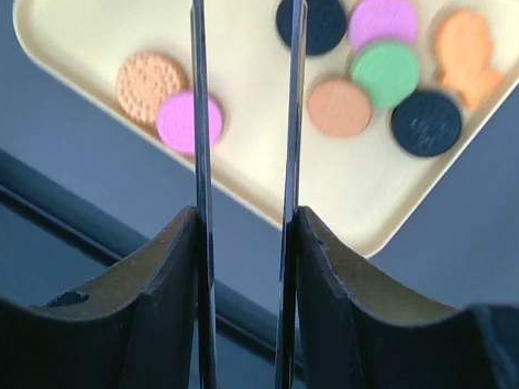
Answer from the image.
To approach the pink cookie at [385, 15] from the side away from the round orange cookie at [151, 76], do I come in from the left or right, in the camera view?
right
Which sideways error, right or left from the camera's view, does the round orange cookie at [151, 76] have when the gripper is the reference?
left
